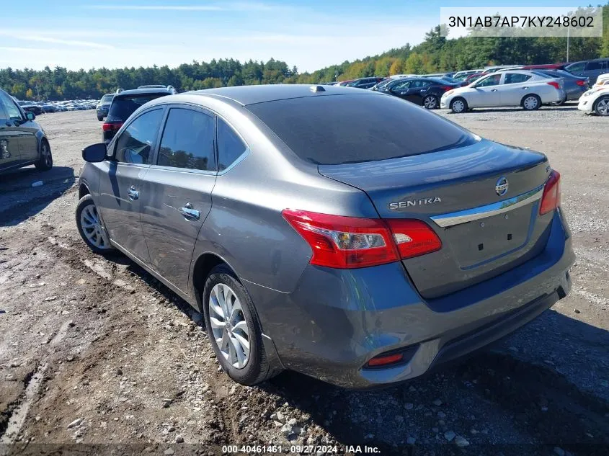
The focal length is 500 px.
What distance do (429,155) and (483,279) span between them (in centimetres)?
75

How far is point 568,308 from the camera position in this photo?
375cm

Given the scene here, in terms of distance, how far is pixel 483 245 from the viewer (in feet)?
8.18

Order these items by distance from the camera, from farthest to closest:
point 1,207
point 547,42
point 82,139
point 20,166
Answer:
point 547,42
point 82,139
point 20,166
point 1,207

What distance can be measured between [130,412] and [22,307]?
6.91 feet

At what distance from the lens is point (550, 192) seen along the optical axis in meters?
2.88

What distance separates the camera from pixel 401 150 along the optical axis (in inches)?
116

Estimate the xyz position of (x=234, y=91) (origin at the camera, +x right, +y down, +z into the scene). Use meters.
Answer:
(-0.51, -1.00, 3.68)

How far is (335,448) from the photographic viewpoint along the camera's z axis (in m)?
2.53

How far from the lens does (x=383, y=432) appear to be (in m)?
2.61

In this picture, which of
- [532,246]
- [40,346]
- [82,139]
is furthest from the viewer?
[82,139]

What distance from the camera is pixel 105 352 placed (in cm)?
355

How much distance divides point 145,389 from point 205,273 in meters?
0.79

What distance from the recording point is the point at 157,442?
2625mm

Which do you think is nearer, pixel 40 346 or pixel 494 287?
pixel 494 287

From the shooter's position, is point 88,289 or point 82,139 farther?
point 82,139

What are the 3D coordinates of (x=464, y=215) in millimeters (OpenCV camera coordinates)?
(753, -58, 2377)

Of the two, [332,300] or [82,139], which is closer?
[332,300]

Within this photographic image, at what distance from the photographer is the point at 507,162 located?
2.68 metres

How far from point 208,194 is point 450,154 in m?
1.42

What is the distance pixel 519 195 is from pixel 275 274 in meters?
1.32

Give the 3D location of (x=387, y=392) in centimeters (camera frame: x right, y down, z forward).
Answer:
(48, 96, 294)

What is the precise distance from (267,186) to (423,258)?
89 centimetres
